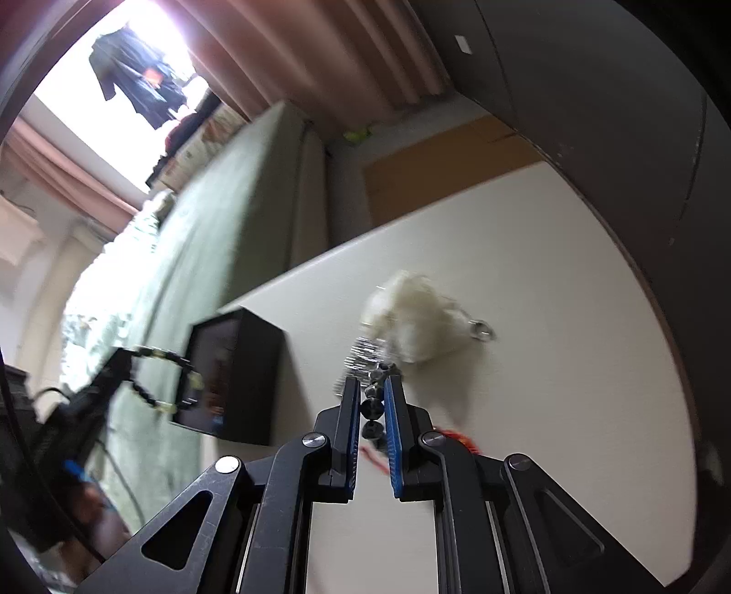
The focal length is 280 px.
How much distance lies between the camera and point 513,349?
171 millimetres

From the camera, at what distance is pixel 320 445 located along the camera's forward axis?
75 mm

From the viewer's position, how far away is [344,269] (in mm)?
286

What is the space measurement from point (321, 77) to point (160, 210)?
1.196 metres

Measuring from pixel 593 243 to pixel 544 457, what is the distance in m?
0.159

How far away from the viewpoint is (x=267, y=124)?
3.078 feet

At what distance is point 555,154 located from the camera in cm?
65.1

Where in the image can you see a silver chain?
(363, 357)

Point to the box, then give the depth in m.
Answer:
[247,366], 0.240 m

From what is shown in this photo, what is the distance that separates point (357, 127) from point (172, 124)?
1.597 meters

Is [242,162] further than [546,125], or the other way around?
[242,162]

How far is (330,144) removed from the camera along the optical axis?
1474 mm

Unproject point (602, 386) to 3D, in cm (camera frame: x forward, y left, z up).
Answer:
(12.7, -14.5, -4.5)

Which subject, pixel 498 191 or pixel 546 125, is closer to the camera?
pixel 498 191

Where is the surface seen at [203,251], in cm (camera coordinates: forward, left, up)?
(56.7, 39.1, 14.8)

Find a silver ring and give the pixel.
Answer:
(482, 329)

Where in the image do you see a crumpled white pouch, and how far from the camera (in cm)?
(411, 320), 18.9 cm

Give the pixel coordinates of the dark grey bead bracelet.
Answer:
(373, 407)

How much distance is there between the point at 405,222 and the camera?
0.892 feet

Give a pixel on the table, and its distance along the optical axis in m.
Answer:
[548,320], 0.165 m

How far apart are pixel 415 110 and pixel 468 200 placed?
152.4cm

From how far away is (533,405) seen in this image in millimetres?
149

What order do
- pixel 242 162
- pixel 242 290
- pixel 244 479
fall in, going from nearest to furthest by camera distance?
pixel 244 479, pixel 242 290, pixel 242 162
